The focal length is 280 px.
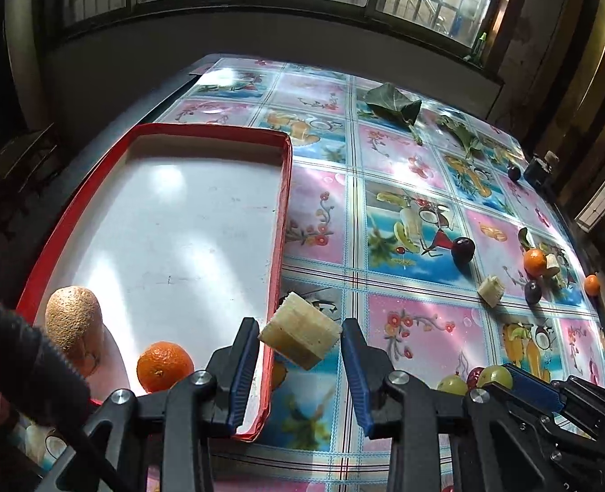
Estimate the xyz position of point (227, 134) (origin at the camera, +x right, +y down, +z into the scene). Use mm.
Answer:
(-88, -132, 299)

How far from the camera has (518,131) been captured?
44.86 inches

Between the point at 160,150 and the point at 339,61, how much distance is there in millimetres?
1151

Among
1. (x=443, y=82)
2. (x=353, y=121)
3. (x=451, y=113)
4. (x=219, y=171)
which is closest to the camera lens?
(x=219, y=171)

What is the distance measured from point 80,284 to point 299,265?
19.4cm

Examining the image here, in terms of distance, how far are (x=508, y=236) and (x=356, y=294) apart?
0.267 metres

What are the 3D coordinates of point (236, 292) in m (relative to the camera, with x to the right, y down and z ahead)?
(-0.050, 0.035, 0.203)

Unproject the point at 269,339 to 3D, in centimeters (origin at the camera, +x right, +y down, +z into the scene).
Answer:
(-1.4, 3.9, 11.0)

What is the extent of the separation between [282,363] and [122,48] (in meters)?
1.660

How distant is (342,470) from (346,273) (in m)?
0.157

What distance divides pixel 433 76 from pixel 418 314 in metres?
1.373

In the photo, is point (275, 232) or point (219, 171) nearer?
point (275, 232)

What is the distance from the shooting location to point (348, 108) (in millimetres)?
450

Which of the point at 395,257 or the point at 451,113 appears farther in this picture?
the point at 451,113

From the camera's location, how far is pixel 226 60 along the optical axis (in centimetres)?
51.2

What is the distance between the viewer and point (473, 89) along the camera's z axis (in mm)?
1088

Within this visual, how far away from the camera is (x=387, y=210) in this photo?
29.1 cm

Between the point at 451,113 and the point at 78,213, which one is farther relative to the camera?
the point at 451,113

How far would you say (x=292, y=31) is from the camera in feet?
3.237

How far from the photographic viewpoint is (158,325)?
175 millimetres

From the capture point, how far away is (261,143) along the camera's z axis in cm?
30.5

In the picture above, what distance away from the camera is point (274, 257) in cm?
20.6

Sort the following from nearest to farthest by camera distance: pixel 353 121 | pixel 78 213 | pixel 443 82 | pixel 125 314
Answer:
pixel 125 314
pixel 78 213
pixel 353 121
pixel 443 82
